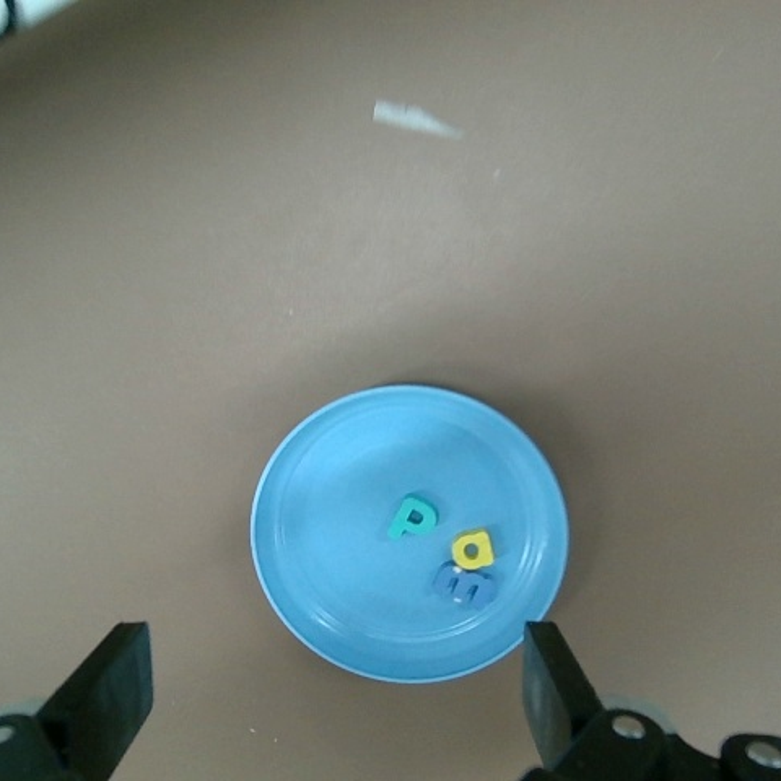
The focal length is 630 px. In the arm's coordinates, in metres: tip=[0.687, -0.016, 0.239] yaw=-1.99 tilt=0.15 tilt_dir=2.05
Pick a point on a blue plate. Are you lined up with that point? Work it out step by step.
Blue plate: pixel (353, 589)
Spot straight below the gripper: (398, 419)
Error right in the image ≈ -0.031 m
Error up in the image ≈ -0.115 m
Image right, in the arm's axes = (cos(yaw), sin(yaw)) = (cos(-1.99), sin(-1.99)) = (-0.407, -0.913)
Image up, in the arm's axes = (-sin(yaw), cos(yaw)) = (0.913, -0.407)
Move = error right × image right + error up × image up = -0.031 × (-0.407, -0.913) + (-0.115) × (0.913, -0.407) = (-0.092, 0.075) m
Goal = tip + move = (0.687, -0.016) + (-0.092, 0.075) = (0.595, 0.059) m
Length of the move = √((-0.092)² + 0.075²) = 0.119 m
Lined up (within 0.02 m)? 0.119 ≥ 0.02, so no
